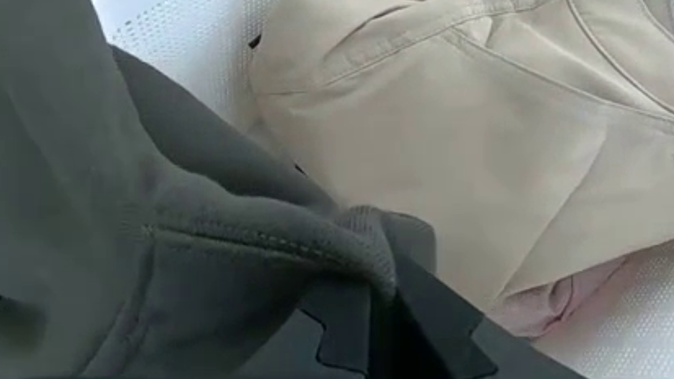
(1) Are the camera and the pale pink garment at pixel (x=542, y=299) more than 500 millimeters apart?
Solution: No.
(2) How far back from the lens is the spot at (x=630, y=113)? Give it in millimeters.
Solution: 273
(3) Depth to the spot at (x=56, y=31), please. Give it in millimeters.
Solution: 140
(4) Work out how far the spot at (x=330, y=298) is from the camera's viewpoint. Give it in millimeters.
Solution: 80
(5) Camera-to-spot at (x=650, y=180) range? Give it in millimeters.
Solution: 272
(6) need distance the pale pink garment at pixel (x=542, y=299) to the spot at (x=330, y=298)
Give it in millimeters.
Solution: 258
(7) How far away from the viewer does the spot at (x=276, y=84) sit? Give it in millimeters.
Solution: 278
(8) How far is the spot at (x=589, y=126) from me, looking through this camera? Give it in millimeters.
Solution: 251
